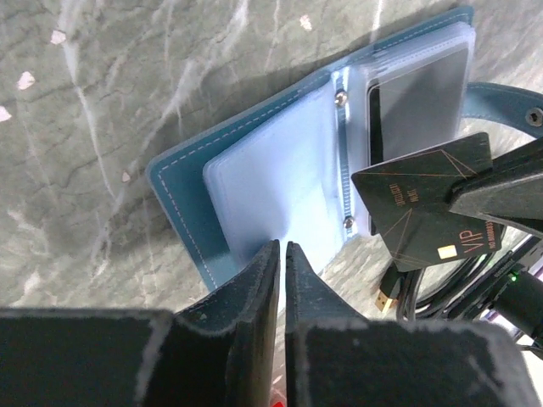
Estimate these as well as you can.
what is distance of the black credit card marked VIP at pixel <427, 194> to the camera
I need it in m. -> 0.157m
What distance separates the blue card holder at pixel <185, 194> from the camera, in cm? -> 12.1cm
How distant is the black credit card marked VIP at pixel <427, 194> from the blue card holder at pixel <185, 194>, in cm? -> 10.3cm
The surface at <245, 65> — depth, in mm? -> 122mm
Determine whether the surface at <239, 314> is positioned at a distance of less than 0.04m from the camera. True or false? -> false
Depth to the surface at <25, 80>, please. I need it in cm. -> 9.4cm
